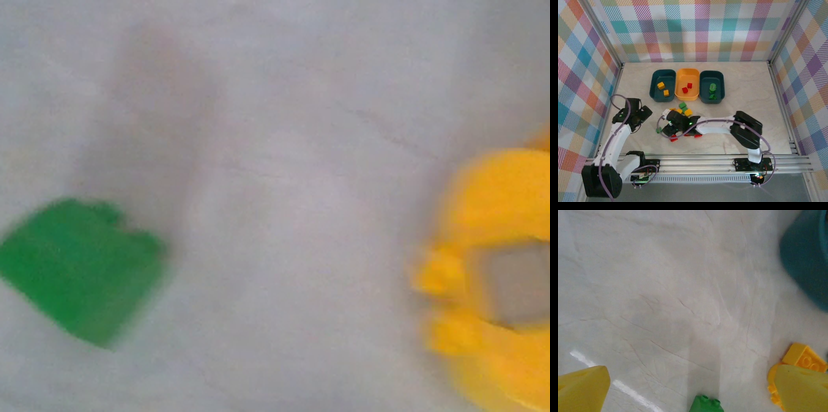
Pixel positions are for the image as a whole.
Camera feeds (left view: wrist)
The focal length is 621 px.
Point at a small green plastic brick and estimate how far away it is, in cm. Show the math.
Location: (74, 268)
Opposite edges: (27, 216), (139, 306)
Apparent size = sqrt((139 - 27)^2 + (306 - 216)^2) = 144 px
Real size ≈ 3.9 cm
Depth = focal length * real size / apparent size = 621 * 3.9 / 144 = 16.8 cm
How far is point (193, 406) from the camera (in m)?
0.17
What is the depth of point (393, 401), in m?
0.16
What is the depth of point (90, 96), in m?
0.20
